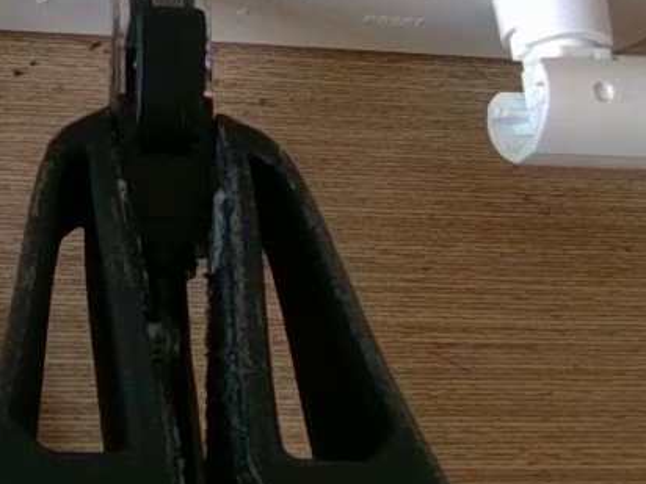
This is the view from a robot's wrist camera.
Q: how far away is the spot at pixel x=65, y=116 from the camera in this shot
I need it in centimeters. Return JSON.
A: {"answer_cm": 14.2}
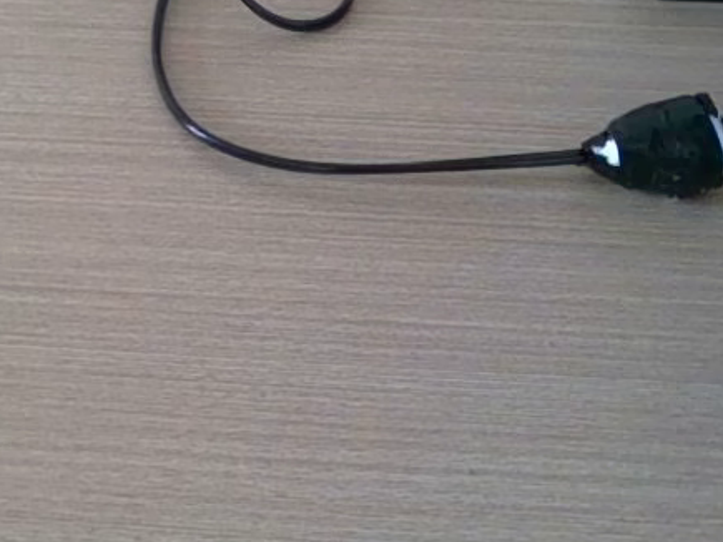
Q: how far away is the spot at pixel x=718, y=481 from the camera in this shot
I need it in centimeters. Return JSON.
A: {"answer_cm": 30.2}
